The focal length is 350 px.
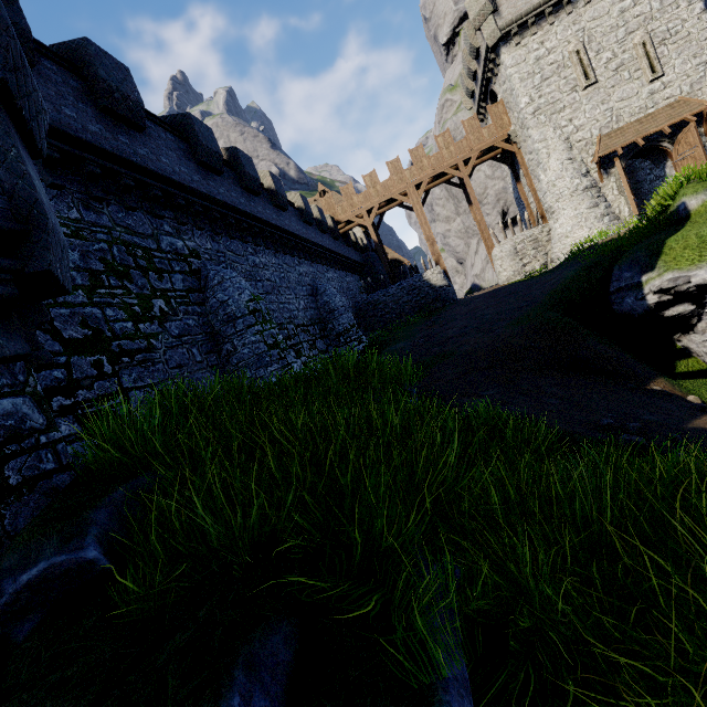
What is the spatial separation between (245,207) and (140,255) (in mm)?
7247

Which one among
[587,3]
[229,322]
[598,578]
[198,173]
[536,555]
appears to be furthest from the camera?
[587,3]

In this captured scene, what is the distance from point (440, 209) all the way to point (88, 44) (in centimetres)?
6418

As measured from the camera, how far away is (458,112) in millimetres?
53000

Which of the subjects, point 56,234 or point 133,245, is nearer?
point 56,234

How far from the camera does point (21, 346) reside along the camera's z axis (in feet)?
12.1

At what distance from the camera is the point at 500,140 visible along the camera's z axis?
25.6 m

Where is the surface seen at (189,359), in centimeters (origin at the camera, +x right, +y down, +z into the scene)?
(-464, 17, 1001)

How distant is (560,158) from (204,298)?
22.9 meters

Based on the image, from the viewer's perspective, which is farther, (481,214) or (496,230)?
(496,230)

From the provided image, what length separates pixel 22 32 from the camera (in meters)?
7.59

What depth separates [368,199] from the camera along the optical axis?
2856 cm

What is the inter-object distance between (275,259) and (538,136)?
18517 mm

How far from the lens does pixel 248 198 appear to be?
1633cm

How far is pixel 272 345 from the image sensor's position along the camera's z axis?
11.8 m

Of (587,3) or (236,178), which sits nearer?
(236,178)

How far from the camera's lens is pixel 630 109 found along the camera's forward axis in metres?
20.9

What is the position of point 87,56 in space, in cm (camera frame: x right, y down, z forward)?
(-703, -785, 935)

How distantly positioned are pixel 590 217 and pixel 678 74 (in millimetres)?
8688

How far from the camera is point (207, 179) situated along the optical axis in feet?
44.3

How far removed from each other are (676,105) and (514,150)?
868 cm

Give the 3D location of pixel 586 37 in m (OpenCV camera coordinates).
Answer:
(13.79, -18.77, 20.97)

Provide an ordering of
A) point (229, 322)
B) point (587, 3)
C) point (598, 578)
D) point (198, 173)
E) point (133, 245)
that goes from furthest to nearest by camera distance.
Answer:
point (587, 3) → point (198, 173) → point (229, 322) → point (133, 245) → point (598, 578)
